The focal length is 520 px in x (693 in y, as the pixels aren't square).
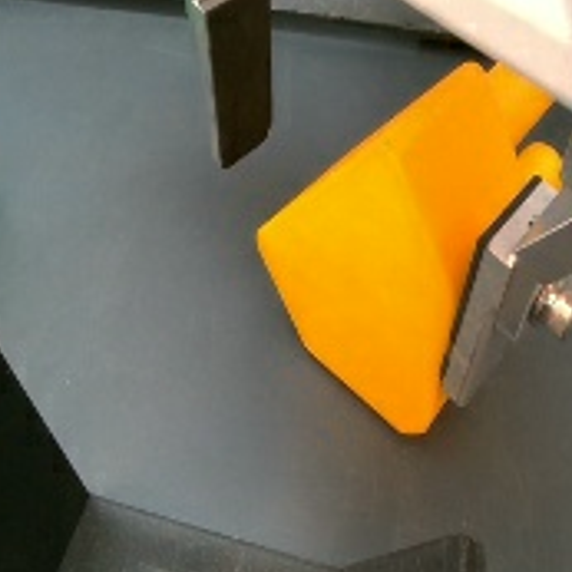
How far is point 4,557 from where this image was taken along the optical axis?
0.112m

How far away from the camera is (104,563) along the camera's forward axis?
0.131m

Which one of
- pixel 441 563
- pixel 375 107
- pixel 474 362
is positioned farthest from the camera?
pixel 375 107

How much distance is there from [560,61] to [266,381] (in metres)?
0.116

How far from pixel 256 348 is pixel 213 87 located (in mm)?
62

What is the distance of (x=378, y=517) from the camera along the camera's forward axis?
0.139m

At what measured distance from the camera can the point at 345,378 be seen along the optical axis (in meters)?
0.154

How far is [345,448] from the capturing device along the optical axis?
0.151 m

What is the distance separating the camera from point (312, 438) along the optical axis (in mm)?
154

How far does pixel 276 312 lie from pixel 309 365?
0.021 meters

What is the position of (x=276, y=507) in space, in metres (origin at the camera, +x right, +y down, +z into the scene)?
(-0.003, 0.047, 0.143)

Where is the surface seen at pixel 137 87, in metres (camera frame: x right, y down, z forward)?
(-0.073, -0.073, 0.263)

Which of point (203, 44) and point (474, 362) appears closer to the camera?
point (474, 362)

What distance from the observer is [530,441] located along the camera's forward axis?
14.7 centimetres

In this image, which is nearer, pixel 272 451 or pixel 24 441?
pixel 24 441

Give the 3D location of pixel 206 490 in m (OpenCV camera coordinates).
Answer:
(-0.023, 0.044, 0.147)

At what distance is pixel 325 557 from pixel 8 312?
133mm

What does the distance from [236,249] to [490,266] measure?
0.111m

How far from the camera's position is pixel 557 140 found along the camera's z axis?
0.219 metres

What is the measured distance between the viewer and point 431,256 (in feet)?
0.382

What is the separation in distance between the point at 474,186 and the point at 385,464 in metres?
0.064

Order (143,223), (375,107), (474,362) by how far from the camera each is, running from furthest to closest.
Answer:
1. (375,107)
2. (143,223)
3. (474,362)
